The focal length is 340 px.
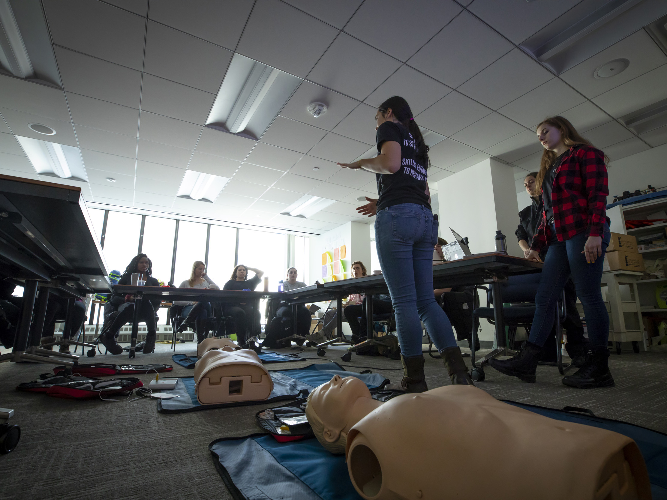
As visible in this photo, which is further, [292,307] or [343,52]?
[292,307]

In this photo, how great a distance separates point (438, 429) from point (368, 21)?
9.66 ft

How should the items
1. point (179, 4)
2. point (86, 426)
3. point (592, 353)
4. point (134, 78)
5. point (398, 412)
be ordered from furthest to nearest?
point (134, 78), point (179, 4), point (592, 353), point (86, 426), point (398, 412)

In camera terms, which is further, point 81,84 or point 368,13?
point 81,84

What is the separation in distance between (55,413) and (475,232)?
4.84 metres

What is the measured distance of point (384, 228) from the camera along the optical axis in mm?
1337

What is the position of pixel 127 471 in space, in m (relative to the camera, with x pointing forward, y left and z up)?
(0.67, 0.40, -0.43)

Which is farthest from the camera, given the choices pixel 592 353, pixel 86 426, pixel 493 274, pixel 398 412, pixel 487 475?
pixel 493 274

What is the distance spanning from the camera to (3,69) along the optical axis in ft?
10.7

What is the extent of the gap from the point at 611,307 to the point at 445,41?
291 centimetres

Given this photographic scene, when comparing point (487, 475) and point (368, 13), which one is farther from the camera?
point (368, 13)

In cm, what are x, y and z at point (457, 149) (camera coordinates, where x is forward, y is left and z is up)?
(453, -167, 134)

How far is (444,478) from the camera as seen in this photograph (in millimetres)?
406

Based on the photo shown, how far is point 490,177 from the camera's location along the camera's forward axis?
471 cm

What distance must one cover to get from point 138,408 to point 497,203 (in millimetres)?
4741

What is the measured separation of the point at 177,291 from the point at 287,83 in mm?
2292

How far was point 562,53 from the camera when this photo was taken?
2.97 meters

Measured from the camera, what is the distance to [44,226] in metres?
1.40

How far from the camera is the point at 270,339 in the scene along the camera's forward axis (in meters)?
3.91

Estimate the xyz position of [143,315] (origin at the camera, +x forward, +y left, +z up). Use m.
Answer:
(3.57, 1.95, -0.67)

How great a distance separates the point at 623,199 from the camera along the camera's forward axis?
409cm

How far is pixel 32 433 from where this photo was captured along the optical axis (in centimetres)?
89

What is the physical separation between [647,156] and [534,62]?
287 centimetres
